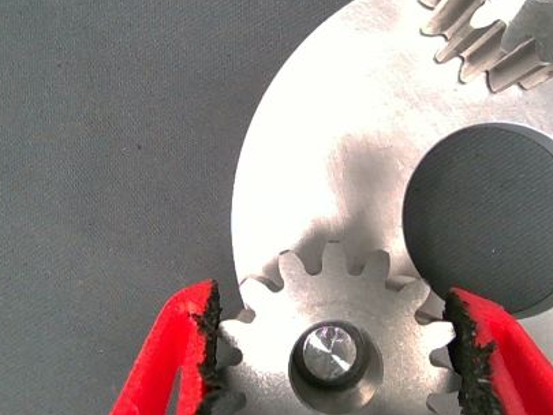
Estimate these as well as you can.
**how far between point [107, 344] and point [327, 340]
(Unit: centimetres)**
roughly 6.8 centimetres

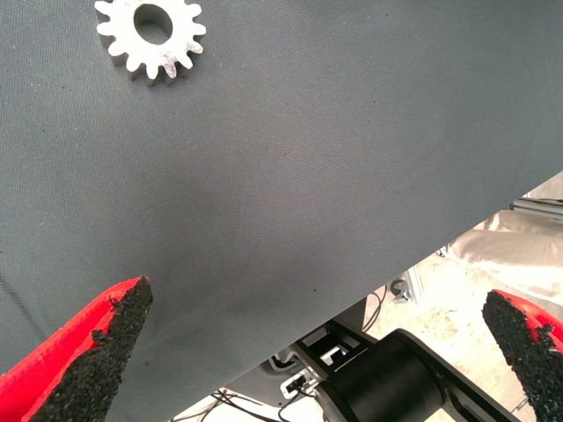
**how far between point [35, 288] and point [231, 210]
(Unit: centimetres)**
roughly 10.1 centimetres

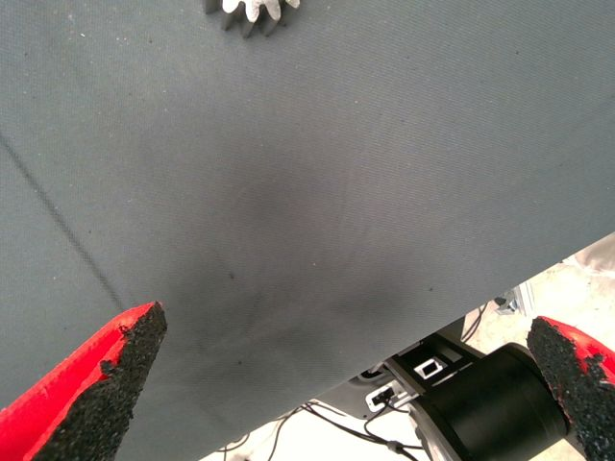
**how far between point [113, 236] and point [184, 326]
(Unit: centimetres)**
roughly 5.1 centimetres

